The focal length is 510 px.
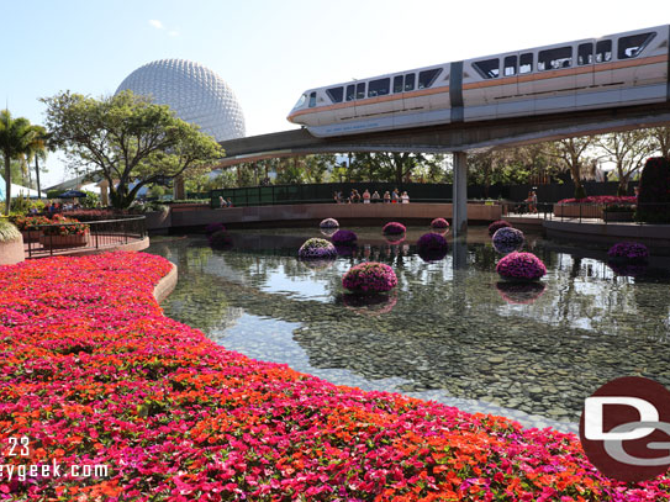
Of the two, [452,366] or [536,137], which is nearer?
[452,366]

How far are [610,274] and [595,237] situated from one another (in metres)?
11.3

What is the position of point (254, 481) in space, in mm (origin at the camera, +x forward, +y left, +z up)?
(3919, 616, -1767)

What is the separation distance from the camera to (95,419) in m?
4.82

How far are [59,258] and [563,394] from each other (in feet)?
50.6

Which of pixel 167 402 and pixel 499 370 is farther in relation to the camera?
pixel 499 370

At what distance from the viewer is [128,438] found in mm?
4664

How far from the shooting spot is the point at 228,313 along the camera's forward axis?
1249cm

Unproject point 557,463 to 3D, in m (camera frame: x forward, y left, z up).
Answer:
(4.24, -1.81, -1.73)

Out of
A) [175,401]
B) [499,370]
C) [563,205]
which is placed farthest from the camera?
[563,205]

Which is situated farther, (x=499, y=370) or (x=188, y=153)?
(x=188, y=153)

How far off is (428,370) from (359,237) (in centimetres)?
2525

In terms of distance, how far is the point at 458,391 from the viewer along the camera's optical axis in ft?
24.4

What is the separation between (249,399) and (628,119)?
28.8 m

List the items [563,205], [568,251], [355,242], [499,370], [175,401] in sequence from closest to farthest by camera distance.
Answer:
[175,401]
[499,370]
[568,251]
[355,242]
[563,205]

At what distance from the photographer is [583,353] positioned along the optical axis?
356 inches

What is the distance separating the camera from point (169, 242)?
31.2 m

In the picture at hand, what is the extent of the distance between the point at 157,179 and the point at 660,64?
34272 mm

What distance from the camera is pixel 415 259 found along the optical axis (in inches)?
866

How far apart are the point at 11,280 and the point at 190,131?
25.6 m

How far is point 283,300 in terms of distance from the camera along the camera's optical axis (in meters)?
13.9

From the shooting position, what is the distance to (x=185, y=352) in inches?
279

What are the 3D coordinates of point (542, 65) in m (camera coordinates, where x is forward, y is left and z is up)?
(27.32, -10.90, 9.74)
